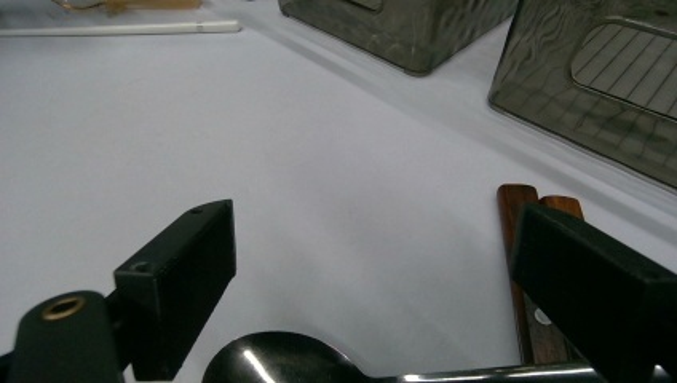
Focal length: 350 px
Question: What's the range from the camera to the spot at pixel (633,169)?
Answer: 166 millimeters

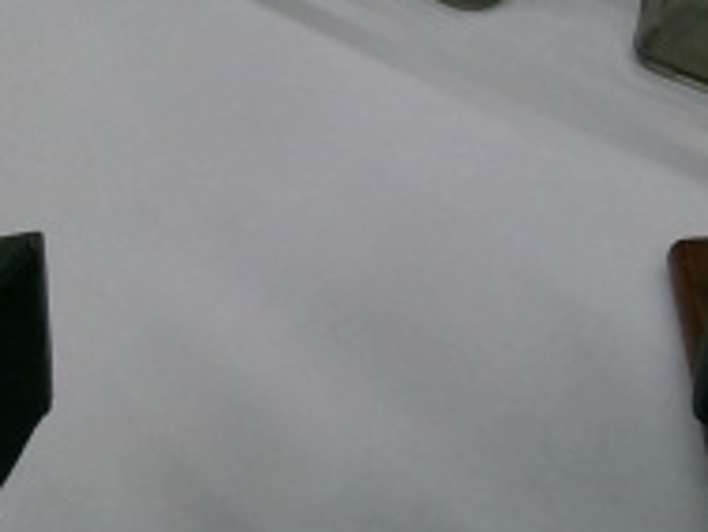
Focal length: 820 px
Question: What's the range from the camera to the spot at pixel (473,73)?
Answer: 211 millimeters

